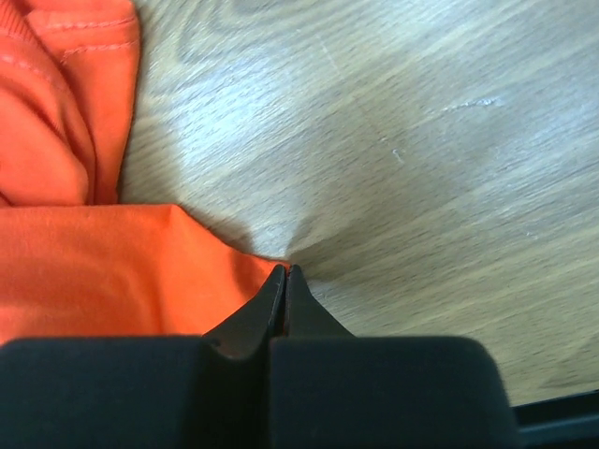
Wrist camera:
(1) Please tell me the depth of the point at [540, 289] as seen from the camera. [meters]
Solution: 0.133 meters
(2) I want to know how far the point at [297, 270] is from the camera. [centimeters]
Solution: 14.1 centimeters
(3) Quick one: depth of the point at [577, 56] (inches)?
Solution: 4.1 inches
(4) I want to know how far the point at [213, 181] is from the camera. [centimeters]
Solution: 14.4 centimeters
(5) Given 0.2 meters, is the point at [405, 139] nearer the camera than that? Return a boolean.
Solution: true
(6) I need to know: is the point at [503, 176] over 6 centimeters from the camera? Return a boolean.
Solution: true
